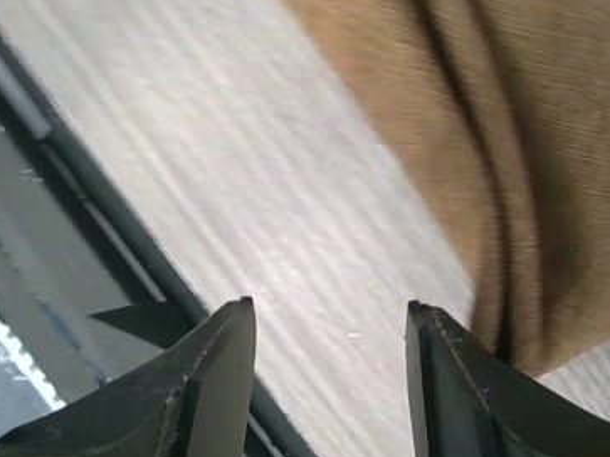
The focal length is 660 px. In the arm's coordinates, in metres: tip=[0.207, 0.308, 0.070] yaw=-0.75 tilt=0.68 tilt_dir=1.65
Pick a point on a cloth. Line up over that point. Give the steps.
Cloth: at (604, 37)
Spot straight below the gripper: (434, 228)
Gap right in the image ≈ 0.040 m
Gap up in the image ≈ 0.059 m
Image right, in the arm's axes = (cos(yaw), sin(yaw)) = (cos(-0.75), sin(-0.75)) = (0.732, -0.682)
Image up, in the arm's axes = (-sin(yaw), cos(yaw)) = (0.682, 0.732)
Move = gap right * image right + gap up * image up = 0.040 * (0.732, -0.682) + 0.059 * (0.682, 0.732) = (0.070, 0.016) m
Target = tip + move = (0.207, 0.308) + (0.070, 0.016) = (0.277, 0.324) m
Length of the move = sqrt(0.070^2 + 0.016^2) = 0.072 m
Already lined up (within 0.02 m)? 0.072 >= 0.02, so no
